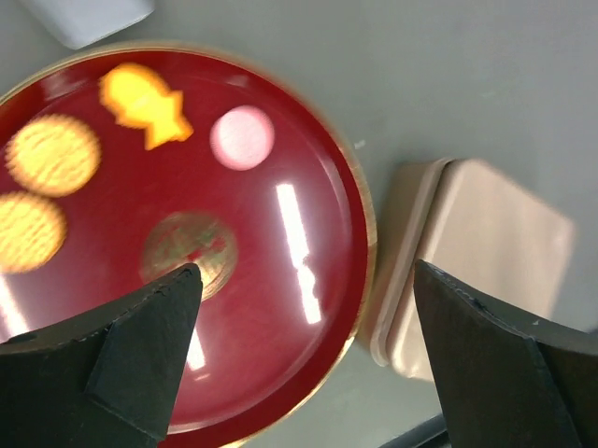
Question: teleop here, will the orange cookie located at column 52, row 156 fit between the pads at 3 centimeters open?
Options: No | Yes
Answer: No

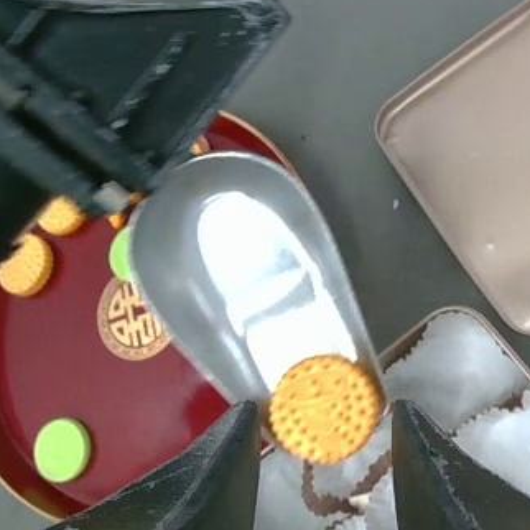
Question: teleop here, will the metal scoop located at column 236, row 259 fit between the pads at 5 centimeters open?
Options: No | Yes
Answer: No

